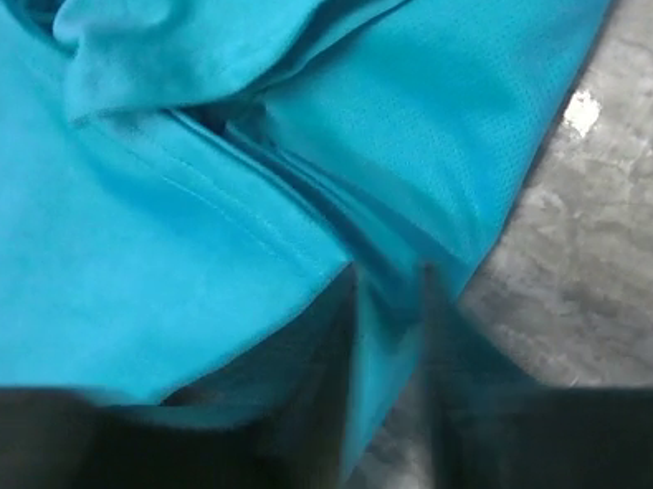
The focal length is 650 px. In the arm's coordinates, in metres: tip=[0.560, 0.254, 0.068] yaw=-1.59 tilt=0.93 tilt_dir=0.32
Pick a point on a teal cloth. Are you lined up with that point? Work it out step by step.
Teal cloth: at (250, 52)
Going straight down, the gripper lands at: (450, 260)
Gap right in the image ≈ -0.057 m
Gap up in the image ≈ 0.061 m
Image right, in the arm's axes = (cos(yaw), sin(yaw)) = (cos(-1.59), sin(-1.59)) = (-0.019, -1.000)
Image up, in the arm's axes = (-sin(yaw), cos(yaw)) = (1.000, -0.019)
Move = gap right * image right + gap up * image up = -0.057 * (-0.019, -1.000) + 0.061 * (1.000, -0.019) = (0.062, 0.056) m
Target = tip + move = (0.560, 0.254) + (0.062, 0.056) = (0.622, 0.310) m
Distance to move = sqrt(0.062^2 + 0.056^2) = 0.084 m
Lined up (within 0.02 m)? 0.084 >= 0.02, so no
